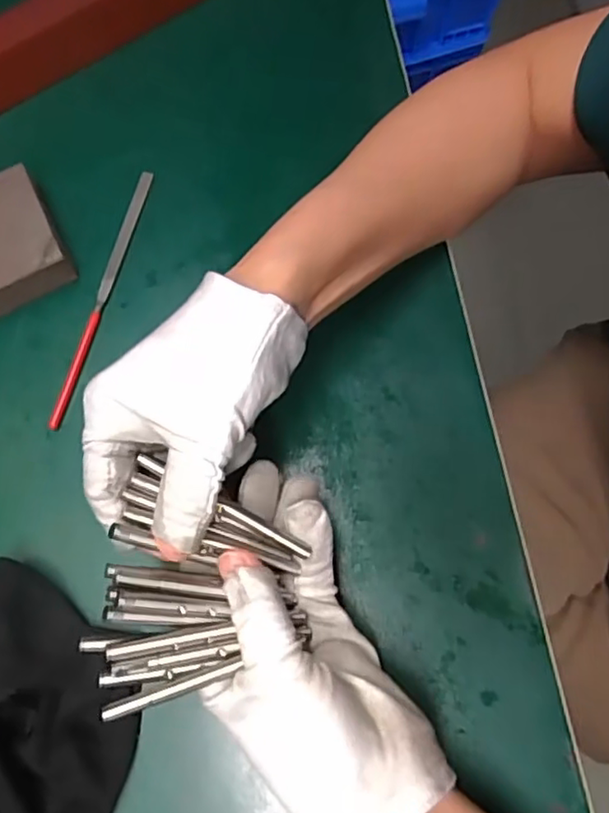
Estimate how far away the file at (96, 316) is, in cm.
34.0
